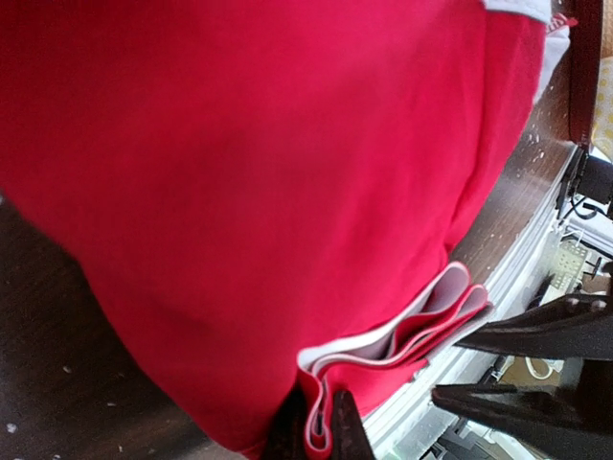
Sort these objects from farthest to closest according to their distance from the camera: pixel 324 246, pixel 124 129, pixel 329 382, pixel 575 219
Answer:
1. pixel 575 219
2. pixel 329 382
3. pixel 324 246
4. pixel 124 129

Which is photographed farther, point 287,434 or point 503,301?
point 503,301

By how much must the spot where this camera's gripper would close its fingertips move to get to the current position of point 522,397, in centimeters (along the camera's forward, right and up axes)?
(1.7, 9.0, -1.7)

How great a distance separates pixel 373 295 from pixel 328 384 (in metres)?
0.03

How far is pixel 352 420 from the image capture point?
0.07 m

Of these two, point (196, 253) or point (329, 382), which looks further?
point (329, 382)

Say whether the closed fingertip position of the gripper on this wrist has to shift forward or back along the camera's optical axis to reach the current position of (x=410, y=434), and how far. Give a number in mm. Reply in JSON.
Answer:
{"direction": "forward", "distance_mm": 183}

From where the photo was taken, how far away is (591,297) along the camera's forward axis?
0.11m

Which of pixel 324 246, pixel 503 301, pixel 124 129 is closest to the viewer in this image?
pixel 124 129

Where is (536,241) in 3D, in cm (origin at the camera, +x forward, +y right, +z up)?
(31.4, 25.7, -0.3)

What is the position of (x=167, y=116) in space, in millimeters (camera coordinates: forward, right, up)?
(36, -19, 16)

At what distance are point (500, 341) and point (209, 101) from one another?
0.11 meters

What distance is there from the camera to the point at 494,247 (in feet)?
0.62

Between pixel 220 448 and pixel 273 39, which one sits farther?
pixel 220 448

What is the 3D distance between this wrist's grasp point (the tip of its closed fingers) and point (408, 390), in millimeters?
127

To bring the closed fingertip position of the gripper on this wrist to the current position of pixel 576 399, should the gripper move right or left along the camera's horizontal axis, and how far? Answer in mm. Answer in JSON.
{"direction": "right", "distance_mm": 118}

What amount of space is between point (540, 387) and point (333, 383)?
0.11 m

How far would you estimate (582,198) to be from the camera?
35.4 cm

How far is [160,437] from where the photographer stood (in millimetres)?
69

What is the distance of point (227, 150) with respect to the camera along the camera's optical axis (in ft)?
0.14

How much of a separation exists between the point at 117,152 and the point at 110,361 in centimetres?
4.2

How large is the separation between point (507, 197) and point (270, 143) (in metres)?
0.17

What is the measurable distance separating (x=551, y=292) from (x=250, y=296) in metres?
0.82

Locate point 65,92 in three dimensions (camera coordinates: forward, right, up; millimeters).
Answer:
(29, -31, 18)

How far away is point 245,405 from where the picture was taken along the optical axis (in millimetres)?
62

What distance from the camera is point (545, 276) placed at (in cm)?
63.0

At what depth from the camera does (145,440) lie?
0.07 meters
